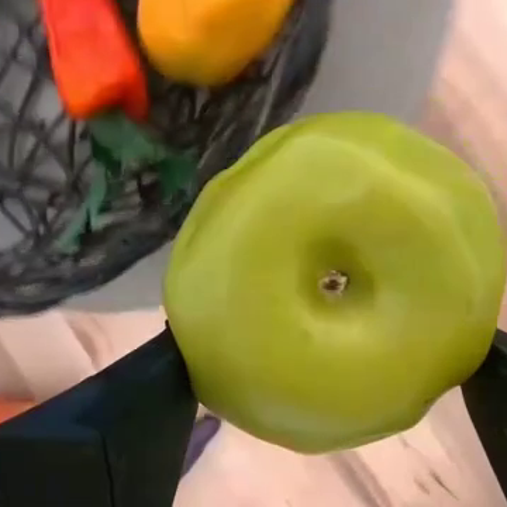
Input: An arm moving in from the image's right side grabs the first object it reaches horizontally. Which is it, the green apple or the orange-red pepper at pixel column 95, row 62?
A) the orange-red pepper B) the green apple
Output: B)
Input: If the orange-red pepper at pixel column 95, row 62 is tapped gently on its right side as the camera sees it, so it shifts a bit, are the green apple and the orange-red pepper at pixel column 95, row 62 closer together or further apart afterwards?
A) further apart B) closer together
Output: A)
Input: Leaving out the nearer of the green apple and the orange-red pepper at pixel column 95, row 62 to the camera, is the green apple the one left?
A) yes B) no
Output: B)
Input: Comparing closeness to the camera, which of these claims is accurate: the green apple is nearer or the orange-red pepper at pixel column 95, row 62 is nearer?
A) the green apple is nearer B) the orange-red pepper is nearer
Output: A)
